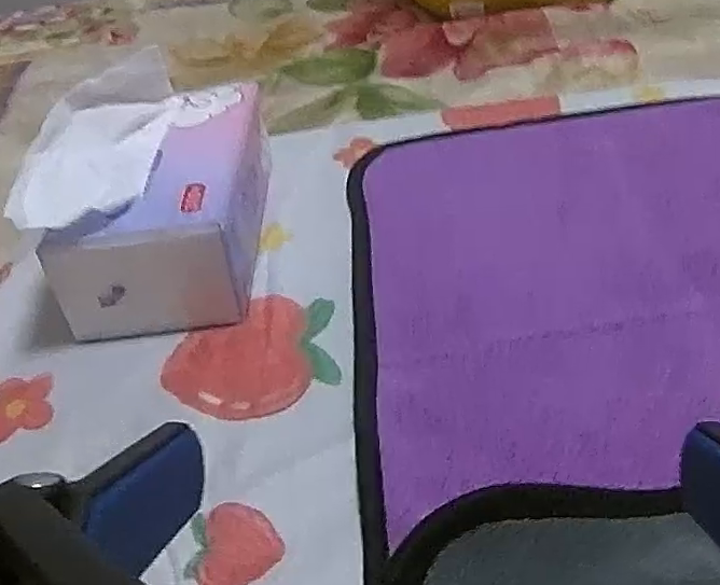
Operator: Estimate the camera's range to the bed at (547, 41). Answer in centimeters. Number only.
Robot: 60.9
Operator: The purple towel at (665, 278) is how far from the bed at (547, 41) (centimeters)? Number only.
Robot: 33.8
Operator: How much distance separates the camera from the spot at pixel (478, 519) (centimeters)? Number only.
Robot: 21.1
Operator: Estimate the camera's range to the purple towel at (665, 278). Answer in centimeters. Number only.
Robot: 33.4
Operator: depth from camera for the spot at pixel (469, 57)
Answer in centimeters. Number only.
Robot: 60.4
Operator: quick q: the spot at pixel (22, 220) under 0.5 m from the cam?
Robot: yes
